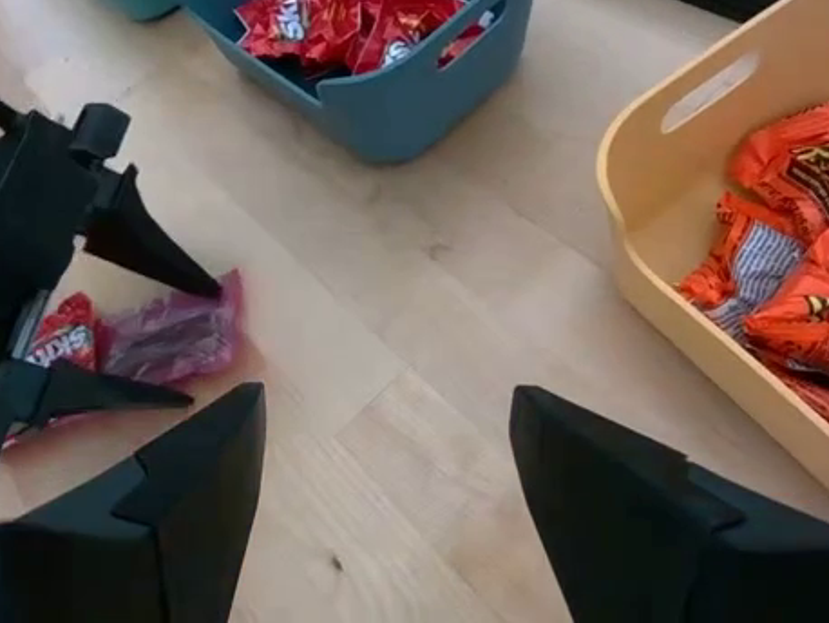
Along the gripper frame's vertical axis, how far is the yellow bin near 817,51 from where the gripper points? Up: 6.7 centimetres.
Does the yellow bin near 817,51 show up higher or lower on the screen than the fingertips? Higher.
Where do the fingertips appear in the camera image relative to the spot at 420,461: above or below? Above.
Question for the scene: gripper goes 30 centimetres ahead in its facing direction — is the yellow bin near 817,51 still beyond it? No.
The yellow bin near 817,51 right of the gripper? Yes.
